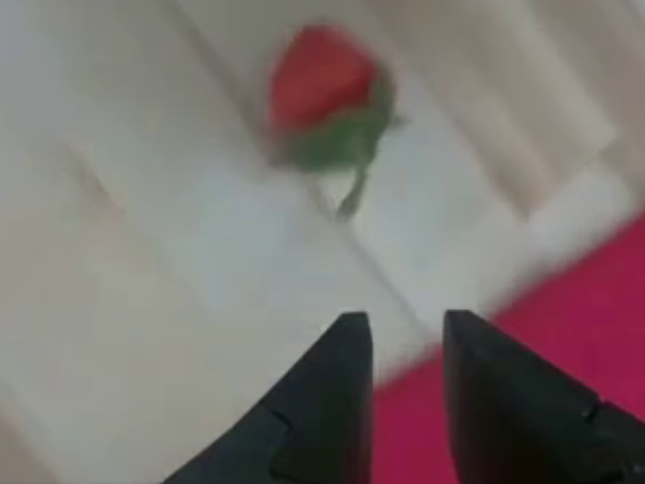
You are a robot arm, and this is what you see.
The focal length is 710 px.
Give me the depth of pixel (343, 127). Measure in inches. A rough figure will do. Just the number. 7
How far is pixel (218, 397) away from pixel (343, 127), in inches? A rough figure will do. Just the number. 3
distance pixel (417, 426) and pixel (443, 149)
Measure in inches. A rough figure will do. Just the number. 3
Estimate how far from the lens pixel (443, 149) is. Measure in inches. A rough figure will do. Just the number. 8
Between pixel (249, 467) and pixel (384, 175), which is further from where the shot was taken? pixel (384, 175)
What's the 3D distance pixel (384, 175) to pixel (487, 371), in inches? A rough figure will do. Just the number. 5
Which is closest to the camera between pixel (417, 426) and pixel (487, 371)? pixel (487, 371)
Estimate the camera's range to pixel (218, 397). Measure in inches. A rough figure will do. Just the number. 7
